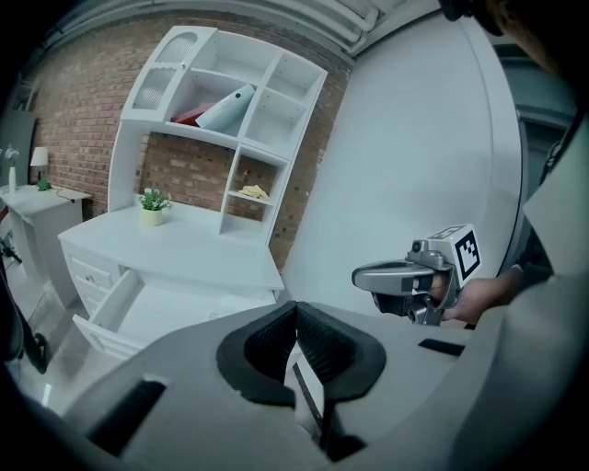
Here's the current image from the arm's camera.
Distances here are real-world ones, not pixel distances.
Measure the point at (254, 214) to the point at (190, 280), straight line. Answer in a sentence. It's about 0.718 m.
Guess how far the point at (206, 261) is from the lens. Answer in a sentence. That's 0.489 m.
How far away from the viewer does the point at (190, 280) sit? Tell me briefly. Estimated at 0.392 m.
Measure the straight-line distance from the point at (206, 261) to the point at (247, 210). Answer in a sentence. The distance is about 0.595 m.
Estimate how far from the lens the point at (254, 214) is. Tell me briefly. Close to 1.043 m.
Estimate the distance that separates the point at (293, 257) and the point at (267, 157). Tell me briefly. About 0.801 m apart.
